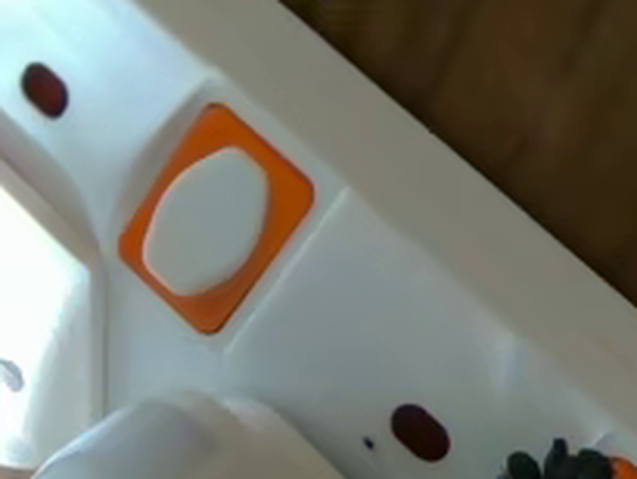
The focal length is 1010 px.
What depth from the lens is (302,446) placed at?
100mm

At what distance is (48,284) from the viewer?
121 millimetres

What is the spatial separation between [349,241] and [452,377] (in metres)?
0.02

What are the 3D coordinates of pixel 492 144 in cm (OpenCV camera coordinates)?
(2.0, -1.1, 11.1)

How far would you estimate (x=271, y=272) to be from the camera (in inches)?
4.20

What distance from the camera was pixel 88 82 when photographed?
0.11 metres

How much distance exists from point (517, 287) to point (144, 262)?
40 mm

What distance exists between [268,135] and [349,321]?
0.81 inches

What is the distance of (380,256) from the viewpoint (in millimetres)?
101

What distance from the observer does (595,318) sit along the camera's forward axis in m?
0.10

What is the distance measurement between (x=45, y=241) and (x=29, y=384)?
0.02 m

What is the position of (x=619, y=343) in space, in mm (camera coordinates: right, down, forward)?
(31, 11, 100)

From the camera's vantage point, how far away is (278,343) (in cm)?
10.8

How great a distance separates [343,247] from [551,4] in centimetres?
3.2

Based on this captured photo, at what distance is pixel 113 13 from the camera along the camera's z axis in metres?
0.11

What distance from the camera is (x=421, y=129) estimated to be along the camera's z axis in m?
0.11

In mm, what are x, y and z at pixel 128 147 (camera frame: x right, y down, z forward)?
(-19, -10, 111)

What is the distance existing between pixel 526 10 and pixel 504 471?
0.05 meters
